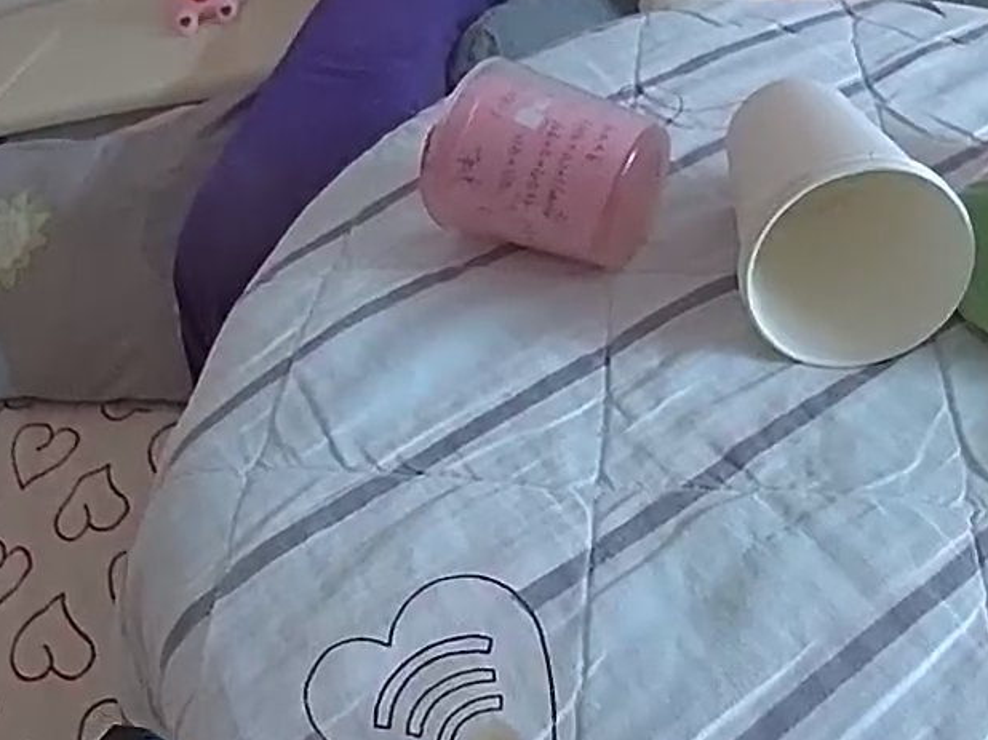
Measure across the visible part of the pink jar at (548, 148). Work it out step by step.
Physical span ≈ 5.7 cm
Edge pixels: (518, 245), (568, 87)
Span in the image = sqrt((568 - 518)^2 + (245 - 87)^2) = 166 px
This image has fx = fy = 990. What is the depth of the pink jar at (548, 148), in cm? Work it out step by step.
Depth = focal length * physical span / span in the image = 990 * 5.7 / 166 = 34.0 cm
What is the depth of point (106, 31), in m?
1.154
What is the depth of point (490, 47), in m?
0.846
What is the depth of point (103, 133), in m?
1.045
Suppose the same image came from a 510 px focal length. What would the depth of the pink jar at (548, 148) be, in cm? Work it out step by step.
Depth = focal length * physical span / span in the image = 510 * 5.7 / 166 = 17.5 cm
